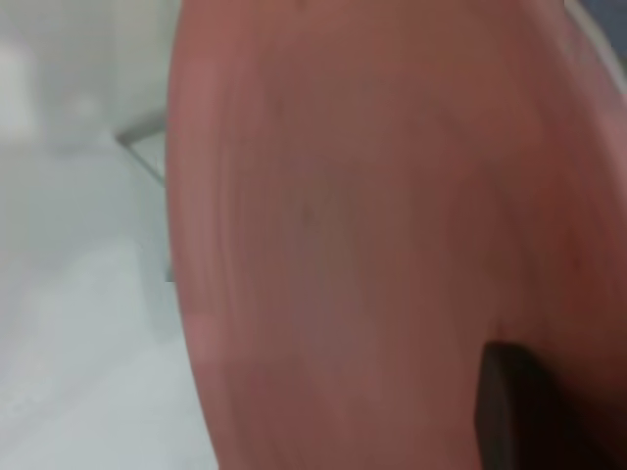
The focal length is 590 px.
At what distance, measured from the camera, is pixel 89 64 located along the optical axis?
0.991ft

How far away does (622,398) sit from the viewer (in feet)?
0.325

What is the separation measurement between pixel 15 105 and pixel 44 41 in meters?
0.034

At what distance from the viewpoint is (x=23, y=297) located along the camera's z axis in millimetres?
319

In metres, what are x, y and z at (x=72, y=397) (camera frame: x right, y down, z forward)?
(-0.136, 0.091, 0.347)

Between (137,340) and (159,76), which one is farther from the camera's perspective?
(137,340)

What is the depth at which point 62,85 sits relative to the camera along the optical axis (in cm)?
29.9

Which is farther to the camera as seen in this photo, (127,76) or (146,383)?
(146,383)

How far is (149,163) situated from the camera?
32.9cm

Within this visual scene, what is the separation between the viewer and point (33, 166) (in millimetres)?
304

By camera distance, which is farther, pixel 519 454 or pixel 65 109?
pixel 65 109

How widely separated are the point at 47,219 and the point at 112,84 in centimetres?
7.8

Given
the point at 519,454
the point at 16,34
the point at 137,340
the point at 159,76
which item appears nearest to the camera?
the point at 519,454

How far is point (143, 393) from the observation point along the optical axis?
1.206 ft

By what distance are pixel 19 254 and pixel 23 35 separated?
4.28 inches

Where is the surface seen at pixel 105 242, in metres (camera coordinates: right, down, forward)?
(-0.112, 0.001, 0.331)

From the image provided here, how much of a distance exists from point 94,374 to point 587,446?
31.3 cm

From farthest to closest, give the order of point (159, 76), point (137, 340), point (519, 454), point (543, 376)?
point (137, 340) > point (159, 76) > point (543, 376) > point (519, 454)

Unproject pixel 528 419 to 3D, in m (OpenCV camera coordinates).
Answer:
(0.035, 0.028, 0.095)

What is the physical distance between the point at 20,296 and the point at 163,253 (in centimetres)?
7.7

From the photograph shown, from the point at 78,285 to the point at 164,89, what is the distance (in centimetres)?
11.7

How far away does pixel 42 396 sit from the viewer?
339 mm

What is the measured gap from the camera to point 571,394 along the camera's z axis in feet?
0.369
